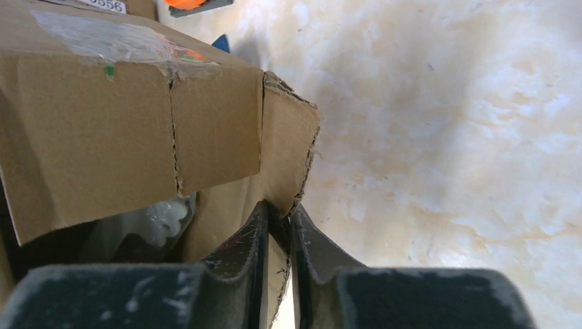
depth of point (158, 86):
0.107 m
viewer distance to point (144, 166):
0.111 m
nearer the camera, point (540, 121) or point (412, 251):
point (540, 121)
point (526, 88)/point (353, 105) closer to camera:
point (526, 88)
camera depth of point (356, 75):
0.242 m
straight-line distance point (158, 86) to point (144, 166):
0.030 m
